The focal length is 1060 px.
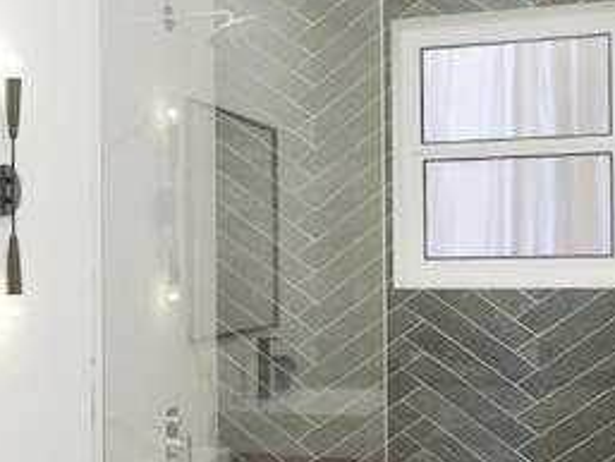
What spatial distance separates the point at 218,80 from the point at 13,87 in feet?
2.14

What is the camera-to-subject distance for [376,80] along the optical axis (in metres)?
3.00

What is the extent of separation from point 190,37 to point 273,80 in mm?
300

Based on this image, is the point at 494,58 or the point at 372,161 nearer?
the point at 372,161

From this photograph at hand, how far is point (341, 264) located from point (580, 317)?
42.1 inches

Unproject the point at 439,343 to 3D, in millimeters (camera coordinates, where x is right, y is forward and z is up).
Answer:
(460, 3747, -396)

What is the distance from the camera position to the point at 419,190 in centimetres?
392

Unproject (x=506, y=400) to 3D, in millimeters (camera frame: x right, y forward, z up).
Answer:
(682, 3685, -587)

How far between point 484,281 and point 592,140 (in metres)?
0.61

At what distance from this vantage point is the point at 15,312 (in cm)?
265

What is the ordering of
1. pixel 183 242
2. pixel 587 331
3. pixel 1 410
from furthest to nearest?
pixel 587 331 → pixel 183 242 → pixel 1 410

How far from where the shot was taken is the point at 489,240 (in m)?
3.85

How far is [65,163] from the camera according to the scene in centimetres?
292

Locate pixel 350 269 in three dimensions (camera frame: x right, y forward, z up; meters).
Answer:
(0.12, 2.99, -0.11)

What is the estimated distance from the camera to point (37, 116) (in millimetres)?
2772

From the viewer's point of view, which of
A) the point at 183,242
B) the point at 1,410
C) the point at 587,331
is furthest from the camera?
the point at 587,331

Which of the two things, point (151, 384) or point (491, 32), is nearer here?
point (151, 384)

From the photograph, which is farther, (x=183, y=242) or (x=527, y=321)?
(x=527, y=321)

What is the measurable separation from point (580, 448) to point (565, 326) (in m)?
0.41

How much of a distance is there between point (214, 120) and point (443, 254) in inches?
47.7

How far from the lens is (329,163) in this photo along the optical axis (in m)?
2.99

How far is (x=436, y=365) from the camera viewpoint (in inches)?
147

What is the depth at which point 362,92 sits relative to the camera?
118 inches
